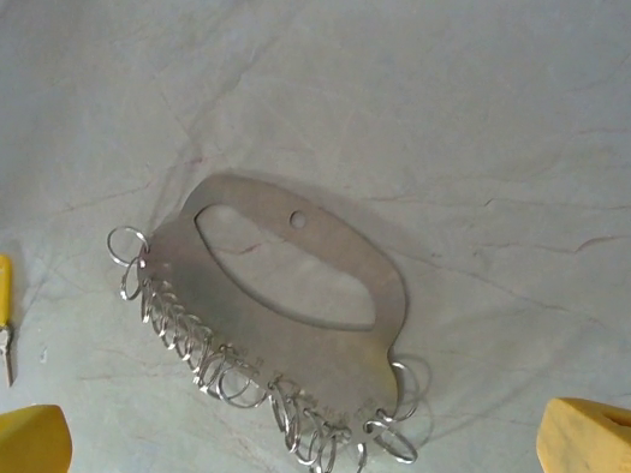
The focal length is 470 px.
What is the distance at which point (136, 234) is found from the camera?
0.827ft

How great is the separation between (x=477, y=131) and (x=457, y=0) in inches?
2.12

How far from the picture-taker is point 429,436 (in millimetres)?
186

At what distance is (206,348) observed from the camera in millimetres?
227

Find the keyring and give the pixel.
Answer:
(277,286)

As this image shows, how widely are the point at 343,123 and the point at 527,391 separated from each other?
13.0 centimetres

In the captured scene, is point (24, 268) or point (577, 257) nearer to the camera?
point (577, 257)

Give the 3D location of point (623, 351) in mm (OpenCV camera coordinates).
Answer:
(105, 39, 163)

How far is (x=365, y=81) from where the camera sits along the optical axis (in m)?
0.205

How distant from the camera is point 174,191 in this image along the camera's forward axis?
243 mm

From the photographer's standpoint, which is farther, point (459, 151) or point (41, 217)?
point (41, 217)

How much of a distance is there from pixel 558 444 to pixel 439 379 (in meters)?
0.099

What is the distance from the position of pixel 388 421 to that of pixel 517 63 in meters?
0.149

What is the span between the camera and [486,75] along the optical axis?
0.610ft

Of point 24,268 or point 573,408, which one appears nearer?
point 573,408

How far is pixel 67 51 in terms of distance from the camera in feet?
0.925

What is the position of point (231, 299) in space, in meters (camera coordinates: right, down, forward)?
(-0.040, 0.030, 0.223)

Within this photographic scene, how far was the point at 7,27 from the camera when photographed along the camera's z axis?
308 millimetres
